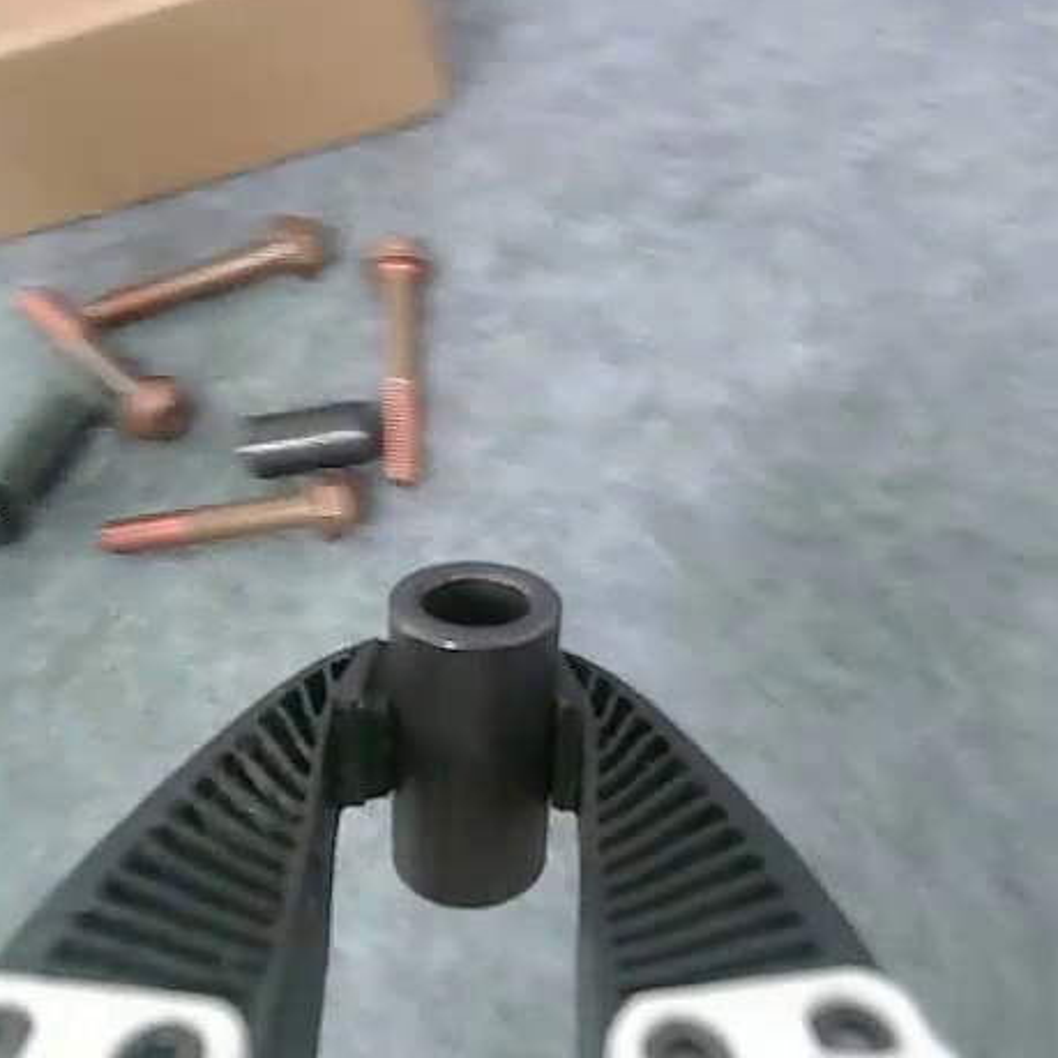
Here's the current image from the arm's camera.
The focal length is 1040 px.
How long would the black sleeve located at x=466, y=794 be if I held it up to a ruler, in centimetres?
4.3
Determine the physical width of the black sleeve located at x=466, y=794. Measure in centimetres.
1.9
